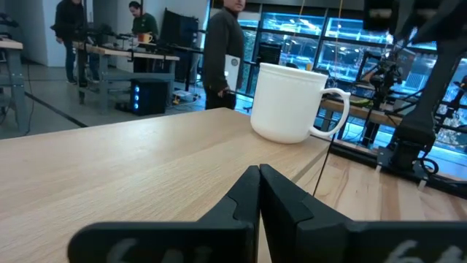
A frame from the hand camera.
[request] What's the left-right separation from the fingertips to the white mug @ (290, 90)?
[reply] 5.0 cm right
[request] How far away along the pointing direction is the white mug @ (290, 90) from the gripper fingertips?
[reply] 16.6 cm
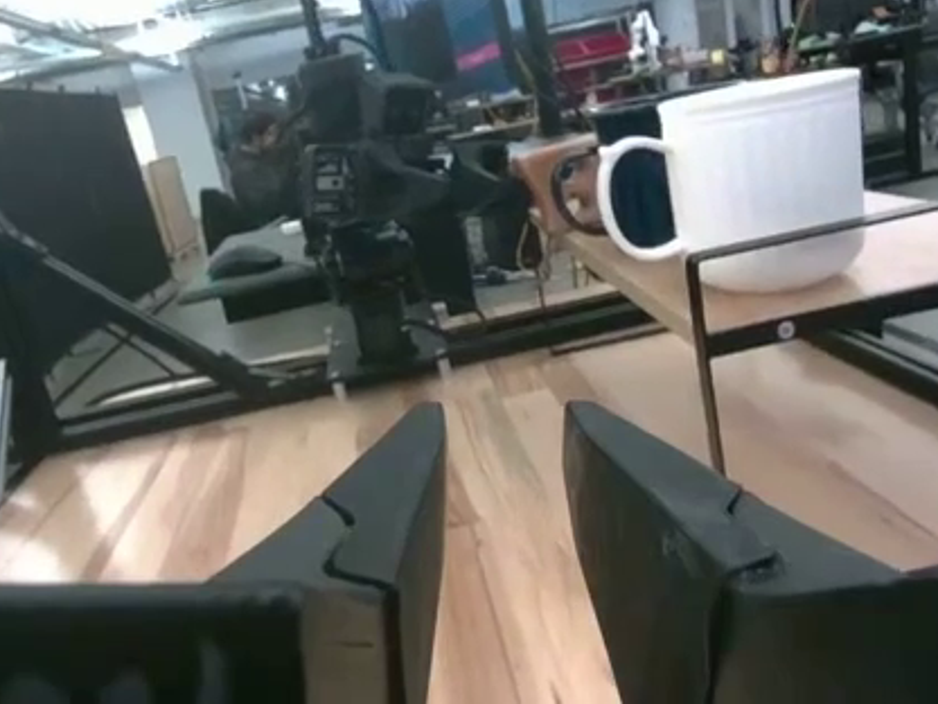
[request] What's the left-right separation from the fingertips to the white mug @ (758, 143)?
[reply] 12.8 cm right
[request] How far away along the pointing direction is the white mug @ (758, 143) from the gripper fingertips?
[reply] 22.0 cm
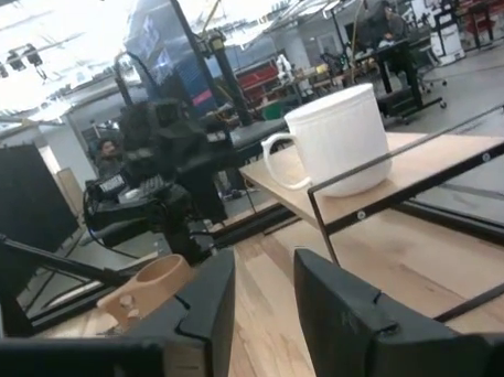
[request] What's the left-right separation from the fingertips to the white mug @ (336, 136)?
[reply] 8.5 cm right
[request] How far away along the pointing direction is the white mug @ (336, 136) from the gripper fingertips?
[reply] 22.3 cm
